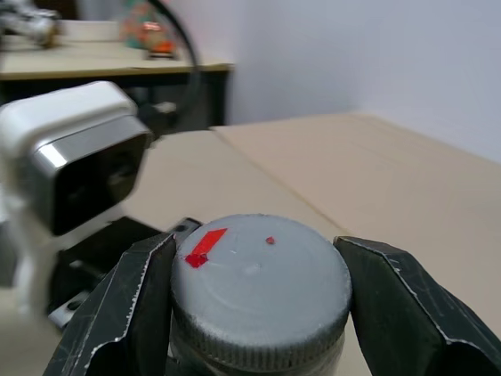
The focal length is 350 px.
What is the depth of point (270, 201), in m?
0.443
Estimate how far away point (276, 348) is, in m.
0.075
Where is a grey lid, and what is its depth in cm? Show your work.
Position in the image: (255, 285)
Endpoints: (173, 293), (351, 293)
Size in pixels = 351 − 173 = 178 px
Real size ≈ 4.4 cm
Distance = focal length × real size / size in pixels = 350 × 4.4 / 178 = 8.7 cm
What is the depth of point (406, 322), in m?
0.066
